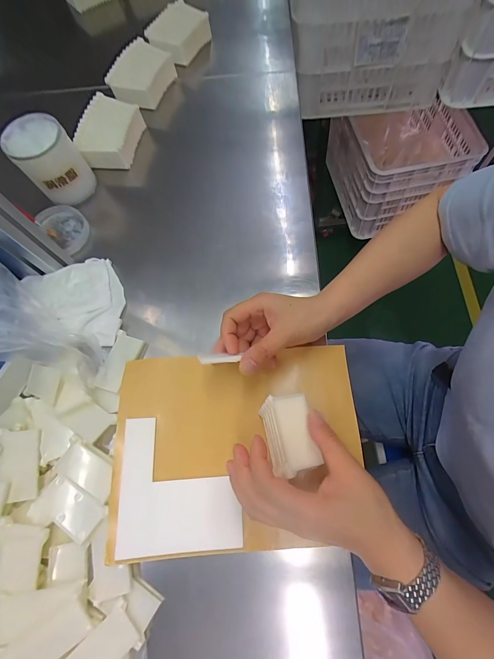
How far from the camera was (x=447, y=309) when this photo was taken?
912 millimetres

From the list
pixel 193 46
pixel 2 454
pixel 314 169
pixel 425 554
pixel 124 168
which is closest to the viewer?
pixel 425 554

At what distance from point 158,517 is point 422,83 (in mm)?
928

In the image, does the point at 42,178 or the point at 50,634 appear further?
the point at 42,178

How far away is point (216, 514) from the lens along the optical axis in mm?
328

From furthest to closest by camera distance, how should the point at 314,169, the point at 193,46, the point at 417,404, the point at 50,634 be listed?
1. the point at 314,169
2. the point at 193,46
3. the point at 417,404
4. the point at 50,634

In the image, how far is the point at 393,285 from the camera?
384 millimetres

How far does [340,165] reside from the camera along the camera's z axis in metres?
1.152

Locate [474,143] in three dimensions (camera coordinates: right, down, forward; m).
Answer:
(0.675, -0.543, 0.879)

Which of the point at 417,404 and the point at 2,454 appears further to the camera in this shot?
the point at 417,404

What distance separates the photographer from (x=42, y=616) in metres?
0.302

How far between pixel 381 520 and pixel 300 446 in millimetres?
91

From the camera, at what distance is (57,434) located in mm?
369

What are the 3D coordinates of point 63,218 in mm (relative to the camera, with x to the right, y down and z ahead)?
(-283, -171, 522)

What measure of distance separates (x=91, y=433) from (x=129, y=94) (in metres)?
0.565

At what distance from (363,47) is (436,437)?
2.411 ft

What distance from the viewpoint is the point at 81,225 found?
517 mm

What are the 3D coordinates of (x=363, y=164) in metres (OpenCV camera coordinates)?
(0.352, -0.487, 0.916)

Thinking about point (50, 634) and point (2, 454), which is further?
point (2, 454)

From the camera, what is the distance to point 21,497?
34.4cm

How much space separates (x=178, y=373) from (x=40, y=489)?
193 millimetres

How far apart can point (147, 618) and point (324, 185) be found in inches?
59.24

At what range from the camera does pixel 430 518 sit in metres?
0.419
